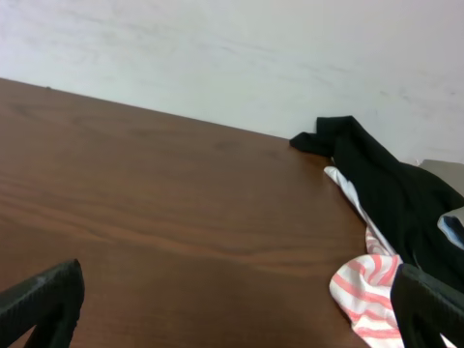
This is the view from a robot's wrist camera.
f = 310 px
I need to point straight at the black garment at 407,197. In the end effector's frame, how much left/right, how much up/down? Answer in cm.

22.5 centimeters right, then 13.3 centimeters down

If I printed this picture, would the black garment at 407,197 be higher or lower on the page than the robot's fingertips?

higher

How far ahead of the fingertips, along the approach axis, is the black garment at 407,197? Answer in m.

0.296 meters

